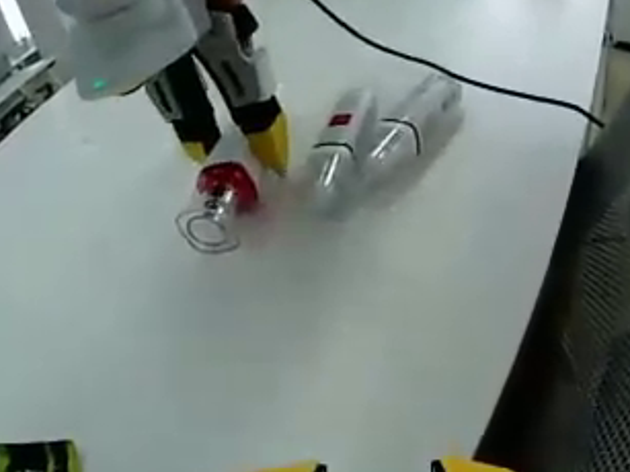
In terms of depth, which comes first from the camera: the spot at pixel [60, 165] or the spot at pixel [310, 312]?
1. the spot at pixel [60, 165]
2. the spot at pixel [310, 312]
2
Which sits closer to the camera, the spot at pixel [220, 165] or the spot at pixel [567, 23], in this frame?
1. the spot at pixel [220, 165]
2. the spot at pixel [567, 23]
1
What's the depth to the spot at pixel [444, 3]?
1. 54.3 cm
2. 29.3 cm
1
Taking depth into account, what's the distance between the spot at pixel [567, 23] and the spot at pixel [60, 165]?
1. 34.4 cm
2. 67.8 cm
2
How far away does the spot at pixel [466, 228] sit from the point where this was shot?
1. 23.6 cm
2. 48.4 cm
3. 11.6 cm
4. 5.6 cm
1
